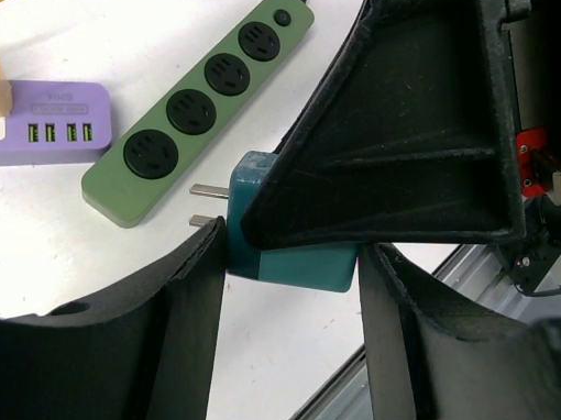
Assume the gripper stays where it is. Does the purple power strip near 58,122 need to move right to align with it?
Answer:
Yes.
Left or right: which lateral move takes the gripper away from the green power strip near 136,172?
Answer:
right
